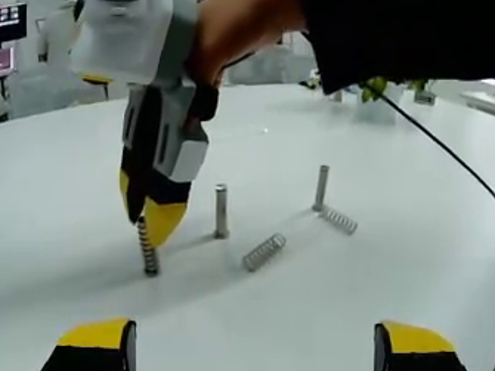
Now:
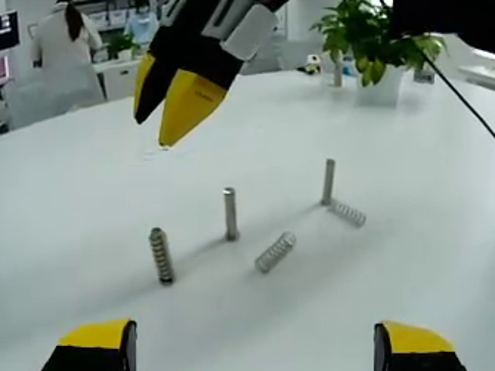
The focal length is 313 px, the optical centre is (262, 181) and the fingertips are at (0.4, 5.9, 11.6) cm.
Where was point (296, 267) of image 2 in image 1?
[285, 267]
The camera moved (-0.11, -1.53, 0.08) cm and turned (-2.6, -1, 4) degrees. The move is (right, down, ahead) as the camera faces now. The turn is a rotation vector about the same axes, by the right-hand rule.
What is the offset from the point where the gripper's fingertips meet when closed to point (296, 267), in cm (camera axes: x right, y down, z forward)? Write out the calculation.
Match in image 1: (285, 267)
Lens distortion: small
With the camera's turn undone = (285, 267) rotated by (2.6, 1, -4) degrees = (296, 250)
Shift in y = 250 - 267 = -17 px
Pixels from centre = 250 - 181 = 69 px
Depth = (focal length * move down - pixels from centre * move ahead) / shift = (313 * (-1.53) - 69 * 0.08) / (-17) = (-478.89 - 5.52) / (-17) = -484.41 / (-17) = 28.5 cm
Right of the camera: about 3.2 cm
Down from the camera: about 8.0 cm
Offset = (right, down, depth) - fingertips = (3.2, 8.0, 28.5) - (0.4, 5.9, 11.6) = (2.8, 2.1, 16.9) cm
If I closed now, would that point be between the fingertips? no
